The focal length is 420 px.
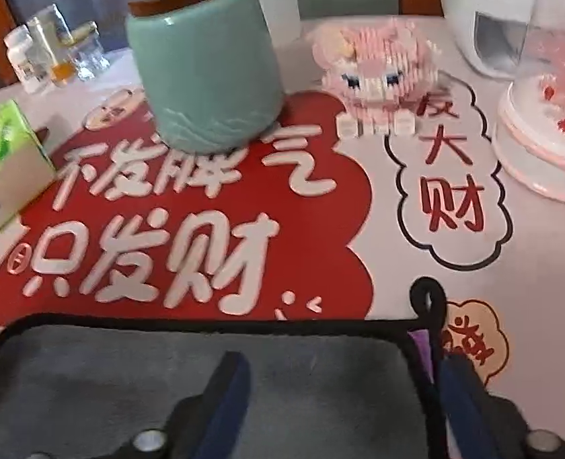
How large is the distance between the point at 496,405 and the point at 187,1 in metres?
0.276

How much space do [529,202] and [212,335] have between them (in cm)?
22.4

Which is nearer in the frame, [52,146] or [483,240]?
[483,240]

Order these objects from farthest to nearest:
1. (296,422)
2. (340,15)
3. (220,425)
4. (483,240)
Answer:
(340,15), (483,240), (296,422), (220,425)

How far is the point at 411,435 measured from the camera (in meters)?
0.165

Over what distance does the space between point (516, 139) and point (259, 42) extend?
19.5cm

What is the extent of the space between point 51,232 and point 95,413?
17.7 centimetres

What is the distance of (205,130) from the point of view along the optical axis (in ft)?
0.994

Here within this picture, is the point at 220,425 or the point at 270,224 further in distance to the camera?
the point at 270,224

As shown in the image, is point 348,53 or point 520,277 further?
point 348,53

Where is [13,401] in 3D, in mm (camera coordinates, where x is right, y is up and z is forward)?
(-188, -110, 218)

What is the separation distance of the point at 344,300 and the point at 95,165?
0.895ft

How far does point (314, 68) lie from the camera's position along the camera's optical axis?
1.281 ft

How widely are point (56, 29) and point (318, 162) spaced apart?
445mm

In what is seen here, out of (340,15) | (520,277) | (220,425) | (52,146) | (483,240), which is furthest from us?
(340,15)

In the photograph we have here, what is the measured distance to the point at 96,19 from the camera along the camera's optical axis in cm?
54.4

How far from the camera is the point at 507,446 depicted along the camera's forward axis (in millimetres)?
66

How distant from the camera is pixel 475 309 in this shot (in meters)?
0.209

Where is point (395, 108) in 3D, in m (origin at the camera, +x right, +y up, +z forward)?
(0.084, 0.093, 0.296)

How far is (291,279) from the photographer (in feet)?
0.804

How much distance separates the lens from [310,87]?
368 millimetres

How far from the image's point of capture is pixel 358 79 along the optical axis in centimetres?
27.7

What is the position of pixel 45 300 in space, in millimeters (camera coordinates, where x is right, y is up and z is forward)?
(-184, -50, 275)
